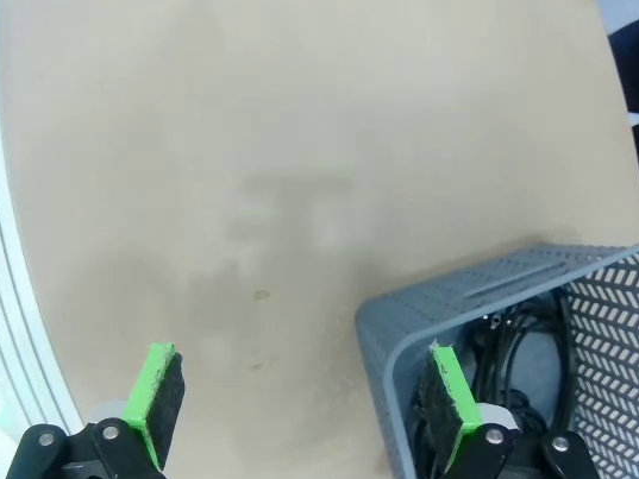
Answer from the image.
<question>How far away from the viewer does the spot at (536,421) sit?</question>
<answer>Approximately 13.6 inches.</answer>
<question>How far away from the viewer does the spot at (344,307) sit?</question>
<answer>Approximately 13.5 inches.</answer>
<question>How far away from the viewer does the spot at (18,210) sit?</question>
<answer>Approximately 12.1 inches.</answer>
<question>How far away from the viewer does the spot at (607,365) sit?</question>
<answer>Approximately 12.4 inches.</answer>
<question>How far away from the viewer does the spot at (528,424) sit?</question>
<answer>Approximately 13.8 inches.</answer>
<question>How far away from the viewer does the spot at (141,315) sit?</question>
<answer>Approximately 12.8 inches.</answer>
